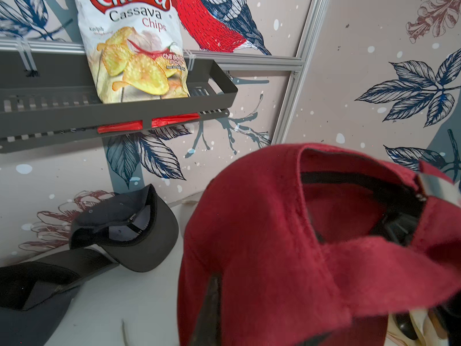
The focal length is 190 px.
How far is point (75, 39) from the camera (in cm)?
35.7
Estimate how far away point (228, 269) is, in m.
0.078
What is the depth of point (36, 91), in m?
0.314
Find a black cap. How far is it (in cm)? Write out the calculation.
Pixel: (126, 215)
Opposite edges: (103, 200), (145, 271)
Apparent size = sqrt((145 - 103)^2 + (271 - 200)^2) = 82 px
True size ≈ 20.5 cm
Distance from the camera = focal length * true size / apparent size = 190 * 20.5 / 82 = 47.5 cm
